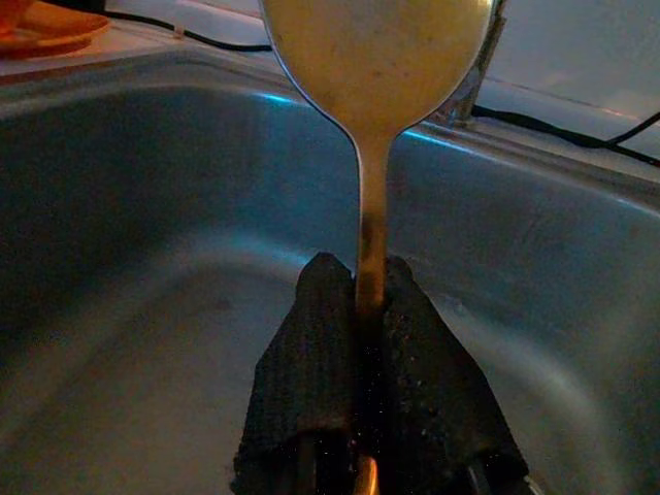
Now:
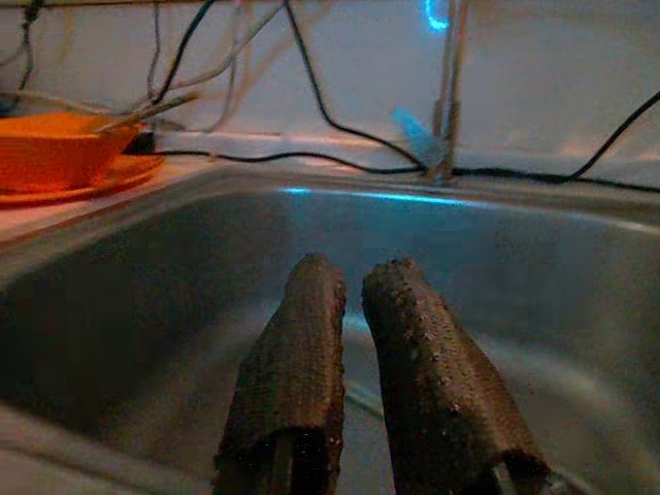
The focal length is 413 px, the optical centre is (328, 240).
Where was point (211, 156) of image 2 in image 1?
[177, 31]
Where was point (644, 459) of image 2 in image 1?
[606, 470]
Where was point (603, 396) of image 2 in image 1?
[577, 395]
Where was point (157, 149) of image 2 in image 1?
[107, 7]
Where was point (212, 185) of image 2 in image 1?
[169, 70]
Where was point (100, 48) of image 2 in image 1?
out of view
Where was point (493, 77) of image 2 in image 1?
out of view
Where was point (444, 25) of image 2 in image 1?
out of view
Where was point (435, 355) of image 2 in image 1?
on the gripper
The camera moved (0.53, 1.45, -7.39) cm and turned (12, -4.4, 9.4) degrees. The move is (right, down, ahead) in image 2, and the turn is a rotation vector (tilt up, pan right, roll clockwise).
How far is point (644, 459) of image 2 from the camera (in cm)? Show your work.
In image 1: (606, 470)
Lens distortion: small
With the camera's turn undone = (606, 470) rotated by (-12, 4.4, -9.4) degrees = (753, 555)
Shift in x = 753 - 644 = 109 px
Pixels from centre = 753 - 328 = 425 px
Depth = (focal length * move right - pixels from centre * move ahead) / shift = (413 * 0.53 - 425 * (-7.39)) / 109 = (218.89 - (-3140.75)) / 109 = 3359.64 / 109 = 30.8 cm
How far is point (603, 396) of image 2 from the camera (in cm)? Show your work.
In image 1: (577, 395)
Lens distortion: small
With the camera's turn undone = (577, 395) rotated by (-12, 4.4, -9.4) degrees = (685, 461)
Shift in x = 685 - 603 = 82 px
Pixels from centre = 685 - 328 = 357 px
Depth = (focal length * move right - pixels from centre * move ahead) / shift = (413 * 0.53 - 357 * (-7.39)) / 82 = (218.89 - (-2638.23)) / 82 = 2857.12 / 82 = 34.8 cm
